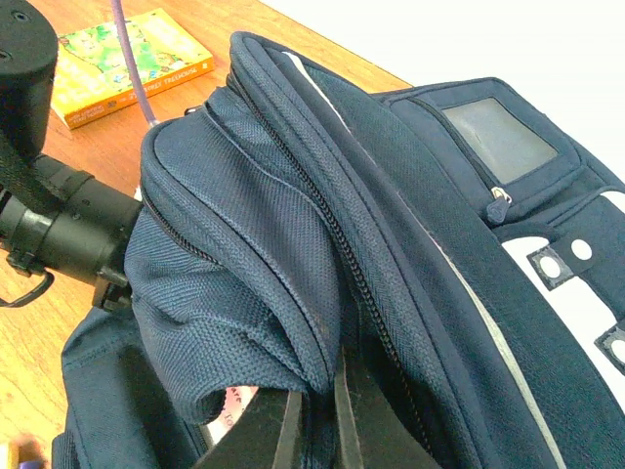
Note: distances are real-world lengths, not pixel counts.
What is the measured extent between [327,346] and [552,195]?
0.28 m

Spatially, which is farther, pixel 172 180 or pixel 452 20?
pixel 452 20

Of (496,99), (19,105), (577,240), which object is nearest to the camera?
(19,105)

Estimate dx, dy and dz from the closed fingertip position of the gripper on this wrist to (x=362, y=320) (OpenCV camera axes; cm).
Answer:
(1.2, -1.1, 0.4)

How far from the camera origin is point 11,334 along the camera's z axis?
1.008 ft

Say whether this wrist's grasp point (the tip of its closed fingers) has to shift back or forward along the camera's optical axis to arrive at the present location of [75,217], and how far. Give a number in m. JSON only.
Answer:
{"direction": "forward", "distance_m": 0.103}

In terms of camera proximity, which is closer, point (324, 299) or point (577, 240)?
point (324, 299)

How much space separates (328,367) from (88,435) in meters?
0.23

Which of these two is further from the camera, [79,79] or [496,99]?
[79,79]

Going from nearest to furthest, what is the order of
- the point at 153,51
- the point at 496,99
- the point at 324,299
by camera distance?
the point at 324,299, the point at 496,99, the point at 153,51

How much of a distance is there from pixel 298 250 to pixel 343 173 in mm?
25

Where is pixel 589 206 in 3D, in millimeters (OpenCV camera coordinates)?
(209, -21, 287)

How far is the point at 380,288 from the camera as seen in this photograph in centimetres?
9.5

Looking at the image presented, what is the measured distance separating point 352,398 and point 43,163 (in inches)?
8.19

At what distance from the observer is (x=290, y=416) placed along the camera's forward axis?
6.2 cm

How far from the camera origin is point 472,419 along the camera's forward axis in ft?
0.29

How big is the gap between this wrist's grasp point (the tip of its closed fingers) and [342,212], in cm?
4.0

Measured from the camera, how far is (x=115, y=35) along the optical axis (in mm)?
494

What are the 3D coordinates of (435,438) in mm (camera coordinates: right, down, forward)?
(29, 48, 89)

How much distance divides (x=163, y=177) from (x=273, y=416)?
6.8cm

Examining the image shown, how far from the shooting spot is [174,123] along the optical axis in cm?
12.4

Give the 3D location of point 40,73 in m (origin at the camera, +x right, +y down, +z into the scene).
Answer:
(-0.108, -0.063, 0.149)

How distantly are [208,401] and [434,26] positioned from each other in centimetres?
51.2

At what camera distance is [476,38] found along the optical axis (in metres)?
0.44

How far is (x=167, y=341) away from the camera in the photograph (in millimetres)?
87

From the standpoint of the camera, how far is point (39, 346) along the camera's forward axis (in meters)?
0.30

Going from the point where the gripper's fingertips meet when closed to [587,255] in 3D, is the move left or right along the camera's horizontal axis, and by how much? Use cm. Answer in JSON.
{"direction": "right", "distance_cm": 18.9}
